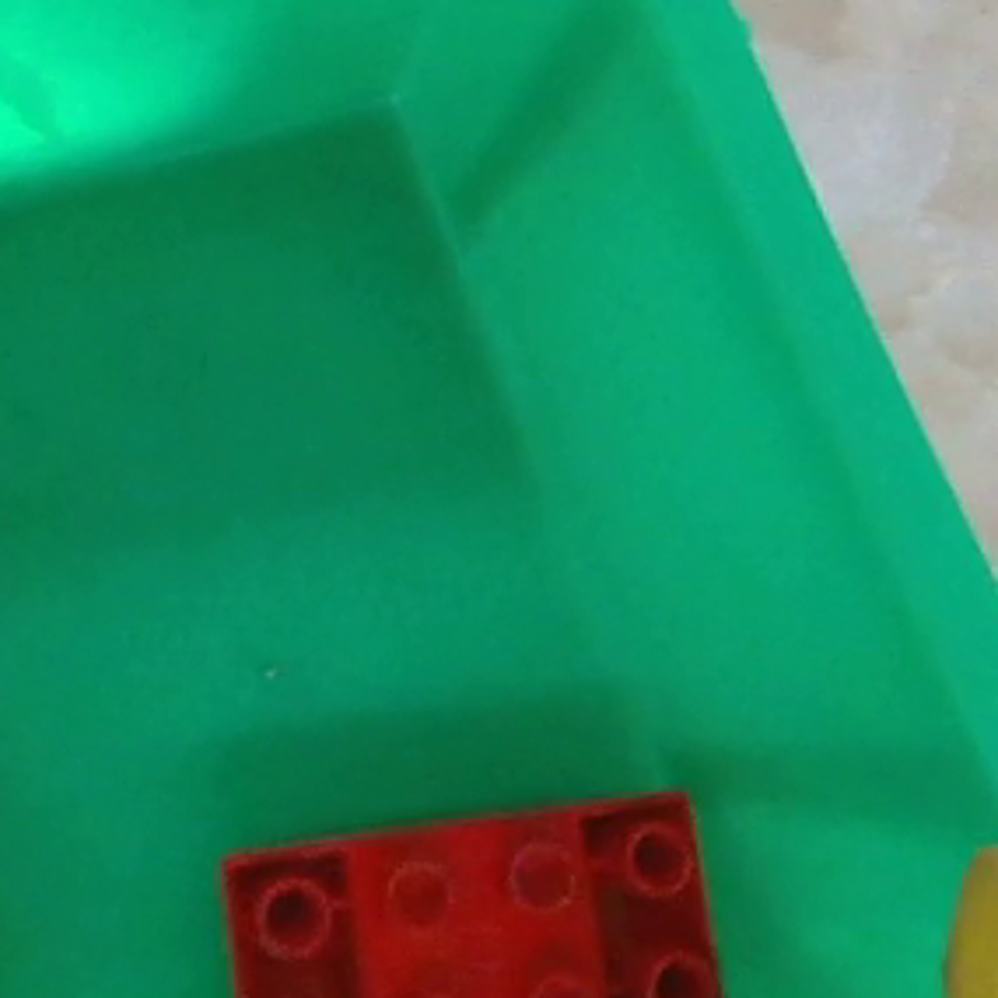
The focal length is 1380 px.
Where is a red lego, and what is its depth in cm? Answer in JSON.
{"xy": [474, 950], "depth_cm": 17.4}
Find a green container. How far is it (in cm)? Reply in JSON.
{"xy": [225, 355], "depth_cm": 20.8}
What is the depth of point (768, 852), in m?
0.18
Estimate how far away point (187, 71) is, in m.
0.19
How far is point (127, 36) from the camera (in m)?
0.17
